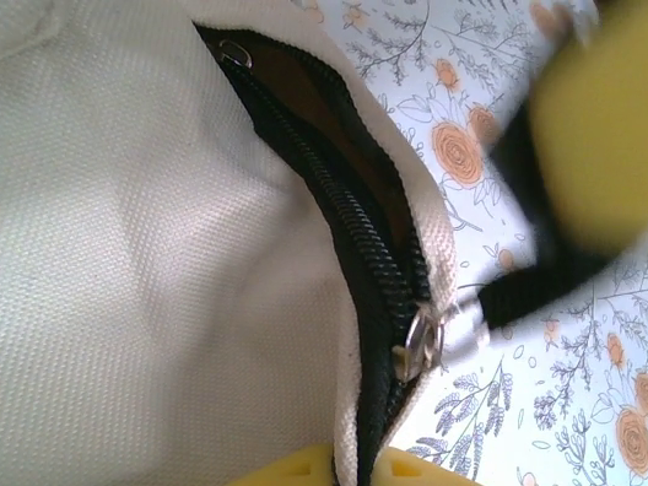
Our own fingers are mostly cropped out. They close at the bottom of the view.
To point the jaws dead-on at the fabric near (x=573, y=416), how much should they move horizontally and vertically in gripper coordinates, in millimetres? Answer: right by 124 millimetres, down by 100 millimetres
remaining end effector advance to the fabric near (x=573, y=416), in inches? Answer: ~5.3 inches
